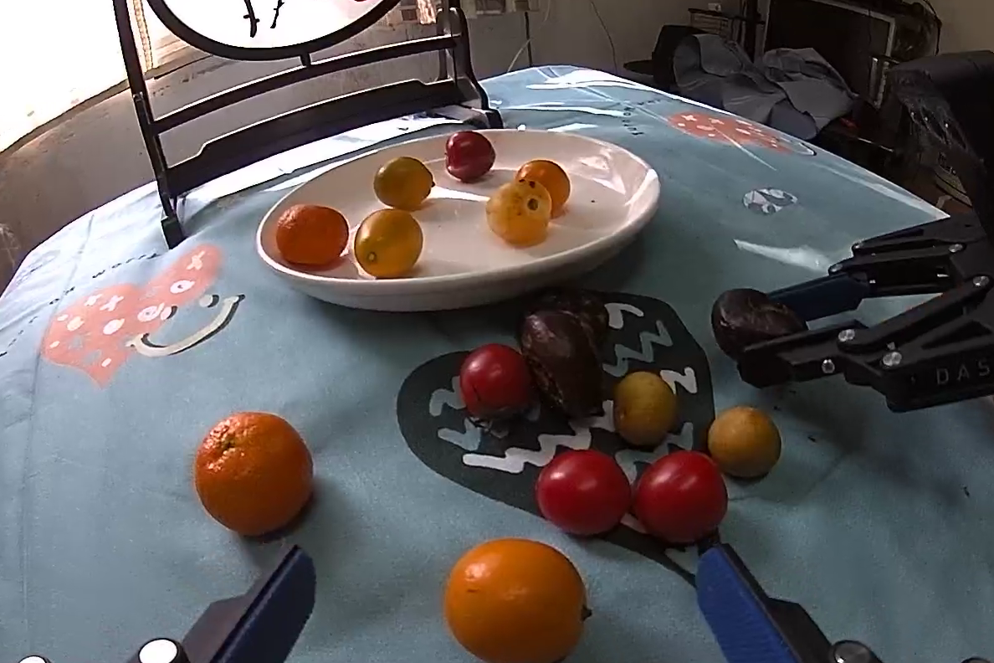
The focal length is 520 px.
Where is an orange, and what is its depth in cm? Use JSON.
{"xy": [515, 603], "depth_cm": 12.4}
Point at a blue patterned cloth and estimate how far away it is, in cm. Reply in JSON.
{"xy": [87, 394], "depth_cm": 22.3}
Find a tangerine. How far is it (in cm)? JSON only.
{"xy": [252, 471], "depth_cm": 15.8}
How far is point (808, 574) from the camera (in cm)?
14.9
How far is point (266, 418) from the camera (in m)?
0.172
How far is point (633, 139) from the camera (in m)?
0.433
